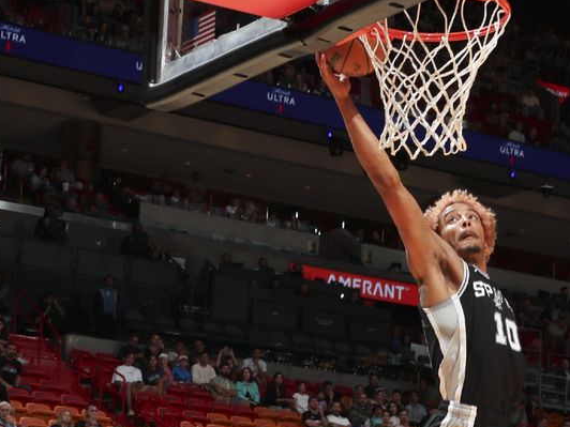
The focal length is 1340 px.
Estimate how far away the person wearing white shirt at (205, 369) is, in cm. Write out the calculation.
Edge pixels: (203, 353), (203, 386)
Real size ~ 38.4 cm
Apparent size = 386 - 353 = 33 px
Depth = focal length * real size / apparent size = 1340 * 38.4 / 33 = 1559.3 cm
